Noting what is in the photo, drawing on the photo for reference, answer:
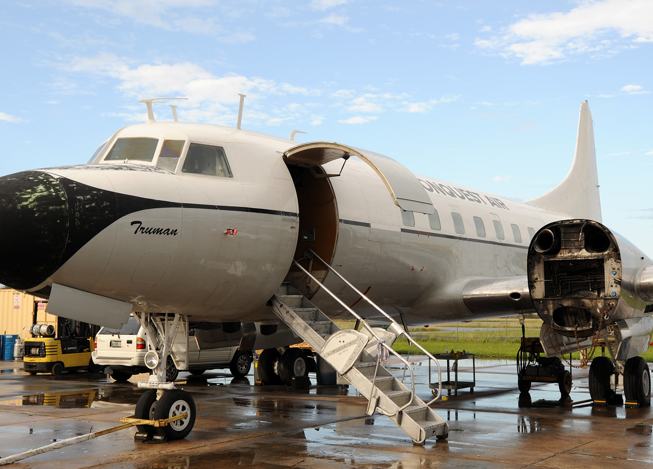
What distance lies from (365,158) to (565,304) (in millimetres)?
4135

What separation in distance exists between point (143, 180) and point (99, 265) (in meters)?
1.18

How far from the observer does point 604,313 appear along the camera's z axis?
10.3 m

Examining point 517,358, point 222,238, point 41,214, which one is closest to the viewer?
point 41,214

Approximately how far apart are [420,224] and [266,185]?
3875 mm

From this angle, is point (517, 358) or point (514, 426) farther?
point (517, 358)

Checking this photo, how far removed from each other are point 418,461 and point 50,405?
840cm

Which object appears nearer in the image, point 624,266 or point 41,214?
point 41,214

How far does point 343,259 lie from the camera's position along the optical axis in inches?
410

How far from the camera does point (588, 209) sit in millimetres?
20807

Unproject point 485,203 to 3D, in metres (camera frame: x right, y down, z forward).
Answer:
(3.65, -0.71, 15.22)

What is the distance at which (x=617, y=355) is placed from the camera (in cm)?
1173

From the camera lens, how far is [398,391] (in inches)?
357

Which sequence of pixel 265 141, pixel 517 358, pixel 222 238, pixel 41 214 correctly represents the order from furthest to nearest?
1. pixel 517 358
2. pixel 265 141
3. pixel 222 238
4. pixel 41 214

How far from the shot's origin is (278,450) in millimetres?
8252

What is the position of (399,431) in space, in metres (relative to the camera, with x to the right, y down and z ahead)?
(1.09, 2.95, 9.83)

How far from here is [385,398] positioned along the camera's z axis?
8510mm

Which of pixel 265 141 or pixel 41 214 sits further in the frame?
pixel 265 141

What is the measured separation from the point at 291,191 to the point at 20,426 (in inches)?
224

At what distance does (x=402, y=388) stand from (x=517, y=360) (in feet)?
24.3

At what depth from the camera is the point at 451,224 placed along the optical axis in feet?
43.2

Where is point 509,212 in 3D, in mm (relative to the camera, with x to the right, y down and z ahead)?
(4446, -532, 16049)

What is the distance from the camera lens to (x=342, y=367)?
8.85 metres
